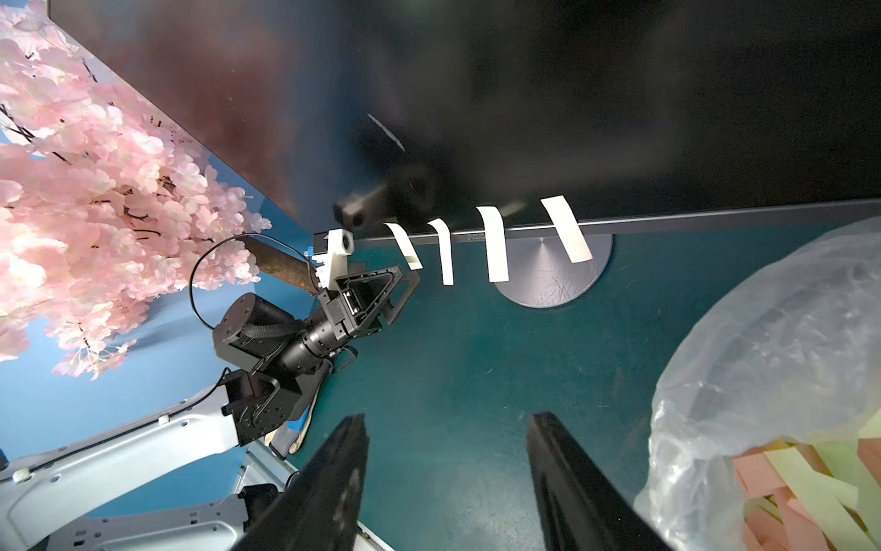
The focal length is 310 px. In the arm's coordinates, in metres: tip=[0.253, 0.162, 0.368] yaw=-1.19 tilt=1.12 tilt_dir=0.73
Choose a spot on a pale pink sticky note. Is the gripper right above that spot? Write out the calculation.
Pale pink sticky note: pixel (760, 477)
Where the gripper would land: (625, 459)
Gap right in the image: about 0.097 m
Gap up in the image: about -0.011 m
Image right, in the arm's axes = (cos(yaw), sin(yaw)) = (cos(-1.19), sin(-1.19)) = (0.372, -0.928)
Image up, in the arm's axes = (-sin(yaw), cos(yaw)) = (0.928, 0.372)
Move = gap right * image right + gap up * image up = 0.097 * (0.372, -0.928) + (-0.011) * (0.928, 0.372) = (0.026, -0.094) m
Target = tip + move = (0.253, 0.162) + (0.026, -0.094) = (0.279, 0.068) m
Distance to move = sqrt(0.026^2 + (-0.094)^2) = 0.098 m
Lined up (within 0.02 m)? 0.098 >= 0.02, so no
